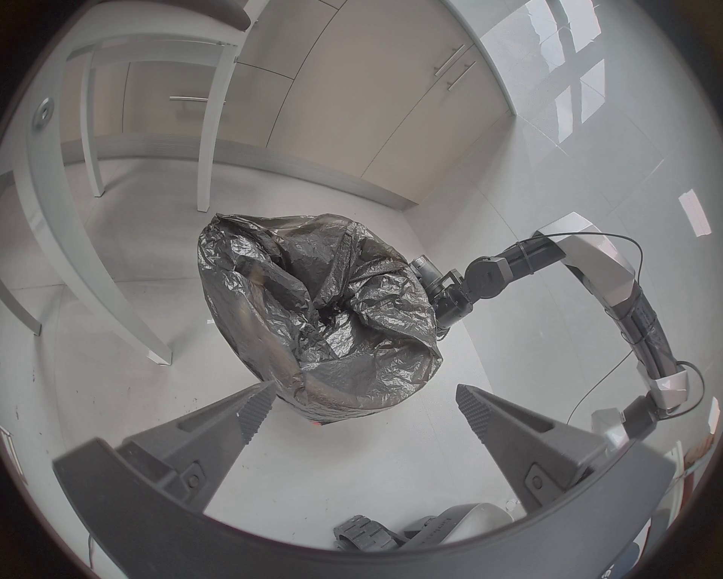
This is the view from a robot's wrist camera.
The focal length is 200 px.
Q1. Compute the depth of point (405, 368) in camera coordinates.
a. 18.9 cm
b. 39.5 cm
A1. a.

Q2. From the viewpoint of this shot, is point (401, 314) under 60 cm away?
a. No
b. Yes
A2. b.

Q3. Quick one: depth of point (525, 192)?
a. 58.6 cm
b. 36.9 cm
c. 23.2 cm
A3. a.

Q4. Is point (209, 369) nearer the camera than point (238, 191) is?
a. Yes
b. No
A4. a.

